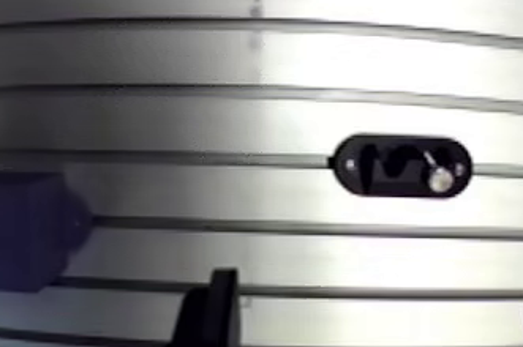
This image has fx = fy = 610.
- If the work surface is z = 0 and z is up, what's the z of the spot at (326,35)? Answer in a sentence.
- Its height is 0.0 centimeters.
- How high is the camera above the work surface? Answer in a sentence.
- It's 44.4 centimeters up.
